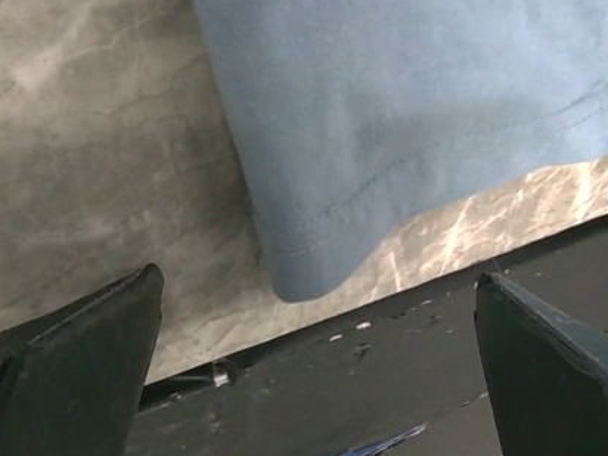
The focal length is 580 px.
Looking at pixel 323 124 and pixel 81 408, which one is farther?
pixel 323 124

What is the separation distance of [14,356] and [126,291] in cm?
4.1

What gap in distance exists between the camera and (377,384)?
21.6 centimetres

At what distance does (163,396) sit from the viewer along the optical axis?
17.4cm

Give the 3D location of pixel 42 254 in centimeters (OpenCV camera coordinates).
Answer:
(-6.1, 0.6, 13.9)

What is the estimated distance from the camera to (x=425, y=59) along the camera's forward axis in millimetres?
162

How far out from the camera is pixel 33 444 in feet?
0.305

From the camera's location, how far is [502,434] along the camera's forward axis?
0.121 metres

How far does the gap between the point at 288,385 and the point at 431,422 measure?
0.270 ft

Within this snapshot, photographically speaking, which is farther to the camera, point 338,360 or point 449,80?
point 338,360

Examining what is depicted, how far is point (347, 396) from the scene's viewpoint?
21.1 cm

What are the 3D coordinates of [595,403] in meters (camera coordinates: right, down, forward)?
(0.040, 0.024, 0.077)

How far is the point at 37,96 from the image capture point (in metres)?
0.122

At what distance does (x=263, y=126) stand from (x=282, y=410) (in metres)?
0.107

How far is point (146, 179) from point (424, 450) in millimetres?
179

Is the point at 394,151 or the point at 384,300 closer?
the point at 394,151

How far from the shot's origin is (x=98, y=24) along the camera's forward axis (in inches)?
4.76

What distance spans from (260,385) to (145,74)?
0.348 ft

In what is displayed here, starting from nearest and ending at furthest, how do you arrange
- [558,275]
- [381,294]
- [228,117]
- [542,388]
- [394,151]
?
[542,388]
[228,117]
[394,151]
[381,294]
[558,275]

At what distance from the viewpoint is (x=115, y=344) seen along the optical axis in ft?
0.410

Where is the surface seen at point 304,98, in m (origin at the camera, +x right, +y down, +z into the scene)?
(0.000, -0.032, 0.142)

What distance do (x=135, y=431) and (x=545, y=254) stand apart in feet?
0.547

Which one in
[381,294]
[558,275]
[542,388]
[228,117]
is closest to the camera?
[542,388]
